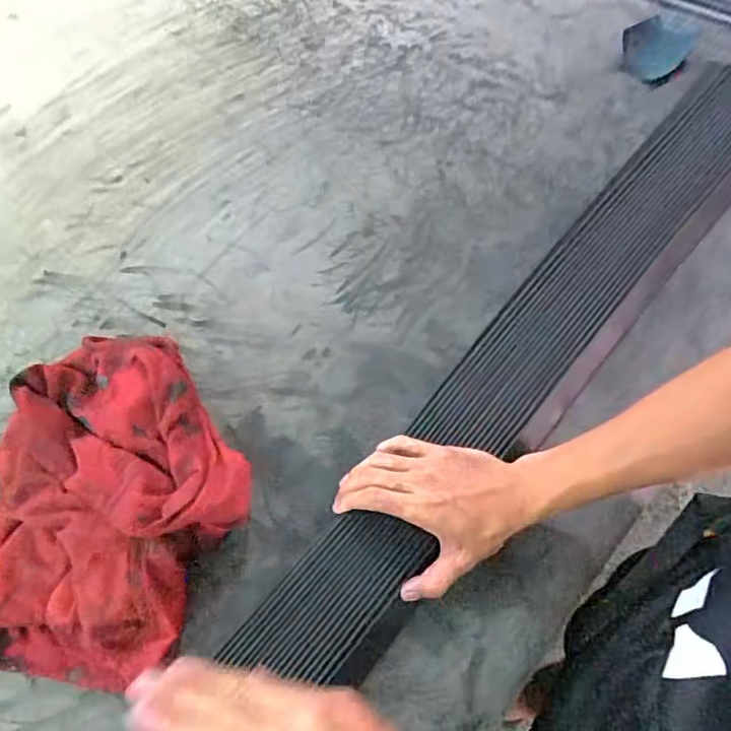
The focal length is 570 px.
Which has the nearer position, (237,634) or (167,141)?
(237,634)

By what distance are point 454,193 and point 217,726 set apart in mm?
645

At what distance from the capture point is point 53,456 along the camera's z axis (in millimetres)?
472

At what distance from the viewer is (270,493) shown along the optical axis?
20.05 inches

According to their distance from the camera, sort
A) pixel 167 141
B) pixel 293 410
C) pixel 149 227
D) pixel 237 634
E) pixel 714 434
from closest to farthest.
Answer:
pixel 714 434 < pixel 237 634 < pixel 293 410 < pixel 149 227 < pixel 167 141

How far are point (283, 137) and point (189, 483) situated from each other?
0.500m

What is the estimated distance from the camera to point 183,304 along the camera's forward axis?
0.628 m

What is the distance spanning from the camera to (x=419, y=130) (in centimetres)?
79.8

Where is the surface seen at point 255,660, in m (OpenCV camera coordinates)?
(-0.092, 0.246, 0.439)

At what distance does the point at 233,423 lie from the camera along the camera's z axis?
0.546 metres

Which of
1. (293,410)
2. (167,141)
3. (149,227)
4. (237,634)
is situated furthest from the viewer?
(167,141)

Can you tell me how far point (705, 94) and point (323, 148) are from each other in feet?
1.641

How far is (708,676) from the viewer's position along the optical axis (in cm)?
29.7

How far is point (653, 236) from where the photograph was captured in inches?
28.79

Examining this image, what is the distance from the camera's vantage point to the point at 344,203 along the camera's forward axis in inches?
28.25

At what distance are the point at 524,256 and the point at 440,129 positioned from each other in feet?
0.703

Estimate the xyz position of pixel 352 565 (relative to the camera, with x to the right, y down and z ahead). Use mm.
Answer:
(-12, 177, 484)

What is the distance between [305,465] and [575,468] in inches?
9.19

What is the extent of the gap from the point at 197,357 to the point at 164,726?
362mm

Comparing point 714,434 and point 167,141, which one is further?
point 167,141

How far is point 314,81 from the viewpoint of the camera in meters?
0.822

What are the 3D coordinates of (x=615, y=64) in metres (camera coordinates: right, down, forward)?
(0.329, -0.395, 0.867)
